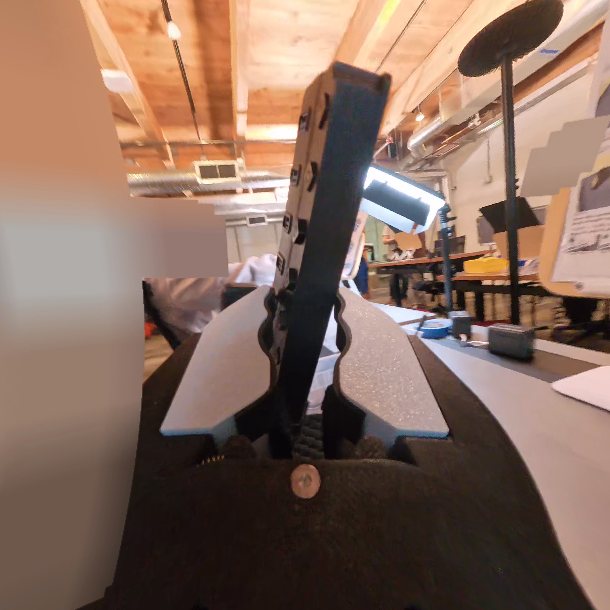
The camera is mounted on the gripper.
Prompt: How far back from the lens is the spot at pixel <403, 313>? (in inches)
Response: 39.7 in

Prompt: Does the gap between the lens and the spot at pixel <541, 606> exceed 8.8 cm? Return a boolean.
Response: false

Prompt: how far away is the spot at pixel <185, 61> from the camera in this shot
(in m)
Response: 2.911 m

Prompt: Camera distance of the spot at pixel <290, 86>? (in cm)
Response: 353.2 cm

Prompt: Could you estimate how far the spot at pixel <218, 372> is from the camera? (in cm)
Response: 7.8 cm

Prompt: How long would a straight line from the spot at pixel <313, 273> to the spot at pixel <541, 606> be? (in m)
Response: 0.100 m

